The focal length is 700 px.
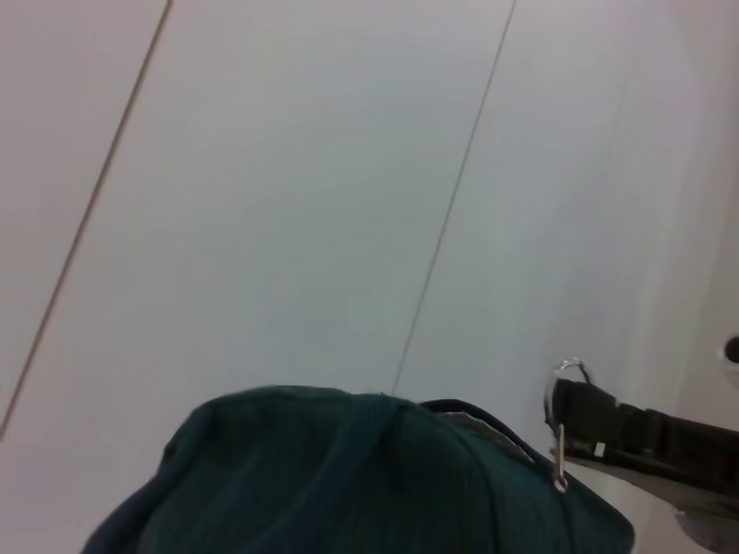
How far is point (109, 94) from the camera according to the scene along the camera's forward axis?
431 mm

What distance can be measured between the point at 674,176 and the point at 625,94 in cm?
26.1

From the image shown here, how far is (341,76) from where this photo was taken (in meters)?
0.570

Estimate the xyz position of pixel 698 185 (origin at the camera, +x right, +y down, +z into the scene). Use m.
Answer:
(0.591, -0.167, 1.250)

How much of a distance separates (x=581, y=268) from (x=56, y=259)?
72.4 cm

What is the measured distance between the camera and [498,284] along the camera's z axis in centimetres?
81.3

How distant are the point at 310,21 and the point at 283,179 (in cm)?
12.1

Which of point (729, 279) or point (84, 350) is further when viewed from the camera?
point (729, 279)

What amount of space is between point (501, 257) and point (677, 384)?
2.482 feet

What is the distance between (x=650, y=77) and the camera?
1.018 metres

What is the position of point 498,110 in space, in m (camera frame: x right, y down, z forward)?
(0.144, -0.180, 0.746)

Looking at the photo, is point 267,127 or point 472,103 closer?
point 267,127

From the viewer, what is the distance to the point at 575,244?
939 mm

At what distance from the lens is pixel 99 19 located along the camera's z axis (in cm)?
42.0

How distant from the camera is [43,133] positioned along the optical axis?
0.407 m

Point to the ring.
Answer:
(568, 372)

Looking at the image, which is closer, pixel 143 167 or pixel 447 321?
pixel 143 167

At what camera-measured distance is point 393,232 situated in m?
0.655
